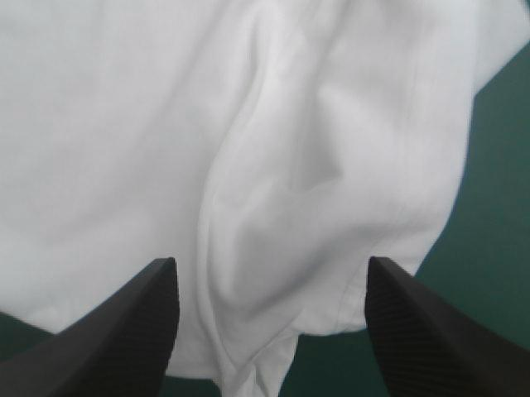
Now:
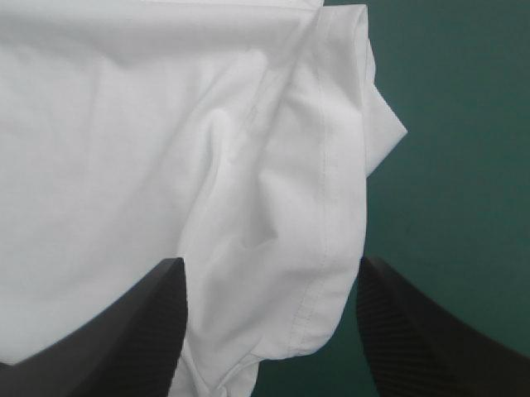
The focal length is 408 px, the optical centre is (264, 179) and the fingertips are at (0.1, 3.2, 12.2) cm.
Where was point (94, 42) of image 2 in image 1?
out of view
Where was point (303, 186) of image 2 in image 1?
[379, 109]
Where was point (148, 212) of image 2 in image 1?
[170, 141]
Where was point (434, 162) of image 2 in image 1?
out of view
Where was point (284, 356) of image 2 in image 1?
[329, 331]
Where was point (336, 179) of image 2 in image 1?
[429, 98]
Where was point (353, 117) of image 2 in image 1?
[463, 7]
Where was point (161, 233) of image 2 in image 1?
[186, 168]
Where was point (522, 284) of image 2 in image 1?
out of view
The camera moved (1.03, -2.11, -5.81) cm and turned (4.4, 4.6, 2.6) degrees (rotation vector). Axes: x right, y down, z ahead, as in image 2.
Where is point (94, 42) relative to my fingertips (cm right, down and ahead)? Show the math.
Same point in image 1: out of view, so can't triangulate
Depth by eye ≈ 23.8 cm
Right of the camera = (x − centre x) × depth ÷ focal length = (94 − 264) × 23.8 ÷ 408 = -9.9 cm
Down from the camera = (y − centre y) × depth ÷ focal length = (42 − 179) × 23.8 ÷ 408 = -8.0 cm
From the fingertips = (right, down, depth) − fingertips = (-9.9, -8.0, 23.8) − (0.1, 3.2, 12.2) = (-10.0, -11.2, 11.6) cm
Between the fingers? no
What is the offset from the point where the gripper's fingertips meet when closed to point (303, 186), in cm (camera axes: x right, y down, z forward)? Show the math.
Same point in image 1: (379, 109)
Lens distortion: small
With the camera's turn undone = (379, 109) rotated by (-4.4, -4.6, -2.6) degrees = (341, 138)
Shift in y = 138 − 186 = -48 px
Pixels from centre = 138 − 179 = -41 px
Depth = (focal length × move down − pixels from centre × move ahead) ÷ shift = (408 × (-2.11) − (-41) × (-5.81)) ÷ (-48) = (-860.88 − 238.21) ÷ (-48) = -1099.09 ÷ (-48) = 22.9 cm
Right of the camera = (x − centre x) × depth ÷ focal length = (303 − 264) × 22.9 ÷ 408 = 2.2 cm
Down from the camera = (y − centre y) × depth ÷ focal length = (186 − 179) × 22.9 ÷ 408 = 0.4 cm
From the fingertips = (right, down, depth) − fingertips = (2.2, 0.4, 22.9) − (0.1, 3.2, 12.2) = (2.1, -2.8, 10.7) cm
Between the fingers? no
